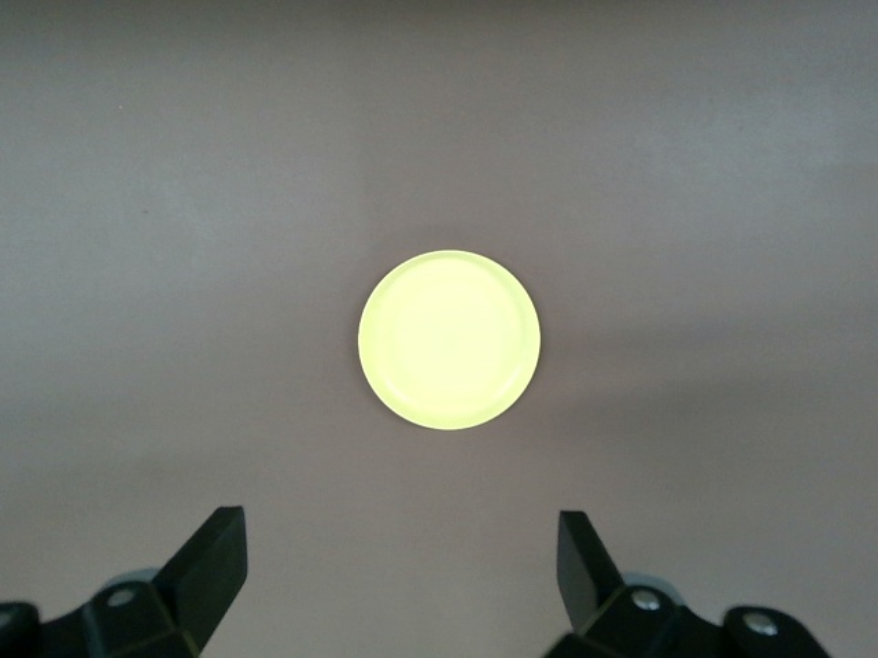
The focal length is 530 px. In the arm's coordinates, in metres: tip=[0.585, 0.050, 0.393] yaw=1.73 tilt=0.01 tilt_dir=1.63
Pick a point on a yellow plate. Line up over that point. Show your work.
Yellow plate: at (449, 325)
Spot straight below the gripper: (423, 345)
Gap right in the image ≈ 0.027 m
Gap up in the image ≈ 0.020 m
Image right, in the arm's axes = (cos(yaw), sin(yaw)) = (cos(1.73), sin(1.73)) = (-0.159, 0.987)
Image up, in the arm's axes = (-sin(yaw), cos(yaw)) = (-0.987, -0.159)
Move = gap right × image right + gap up × image up = 0.027 × (-0.159, 0.987) + 0.020 × (-0.987, -0.159) = (-0.024, 0.023) m
Target = tip + move = (0.585, 0.050) + (-0.024, 0.023) = (0.561, 0.073) m
Distance to move = √((-0.024)² + 0.023²) = 0.033 m
Lined up before moving (within 0.02 m)? 0.033 ≥ 0.02, so no
